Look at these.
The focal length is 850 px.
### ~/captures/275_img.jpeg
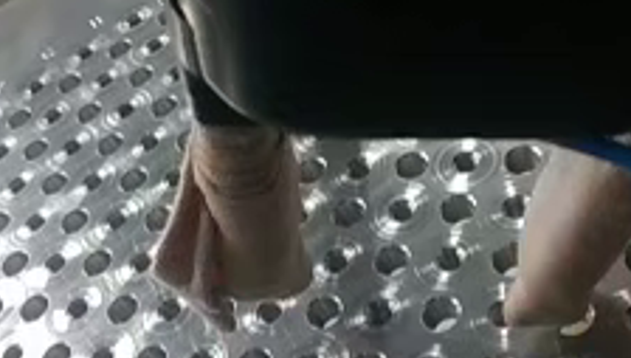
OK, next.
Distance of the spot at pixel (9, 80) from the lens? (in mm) Approximately 306 millimeters.
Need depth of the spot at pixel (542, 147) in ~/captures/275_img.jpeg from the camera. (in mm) Approximately 201 millimeters.
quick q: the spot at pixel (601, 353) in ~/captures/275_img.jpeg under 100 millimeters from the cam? No.
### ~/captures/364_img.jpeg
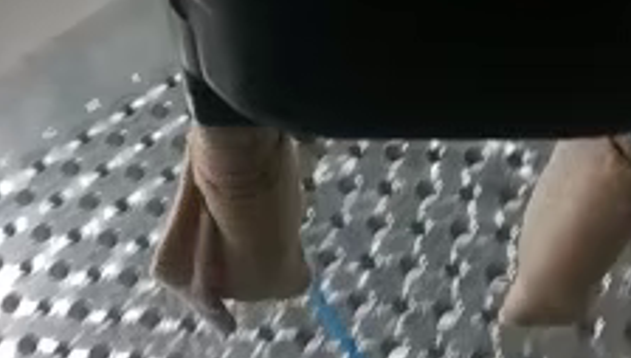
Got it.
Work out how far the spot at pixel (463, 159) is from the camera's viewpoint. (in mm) Approximately 287 millimeters.
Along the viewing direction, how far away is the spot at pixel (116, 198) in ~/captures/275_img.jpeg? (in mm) Approximately 247 millimeters.
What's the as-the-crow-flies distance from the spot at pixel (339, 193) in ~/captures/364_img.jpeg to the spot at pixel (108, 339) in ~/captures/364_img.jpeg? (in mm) Approximately 92 millimeters.
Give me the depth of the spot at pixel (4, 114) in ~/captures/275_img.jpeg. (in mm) Approximately 295 millimeters.
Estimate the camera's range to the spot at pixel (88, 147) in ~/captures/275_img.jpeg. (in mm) Approximately 266 millimeters.
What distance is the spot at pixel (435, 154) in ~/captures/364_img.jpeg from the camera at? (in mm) Approximately 292 millimeters.
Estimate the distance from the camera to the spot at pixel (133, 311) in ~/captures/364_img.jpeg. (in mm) Approximately 292 millimeters.
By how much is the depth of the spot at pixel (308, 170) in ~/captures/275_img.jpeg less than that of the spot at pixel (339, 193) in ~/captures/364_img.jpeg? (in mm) 66 millimeters.
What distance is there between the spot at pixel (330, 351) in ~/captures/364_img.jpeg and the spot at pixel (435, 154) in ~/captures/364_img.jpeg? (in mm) Approximately 78 millimeters.
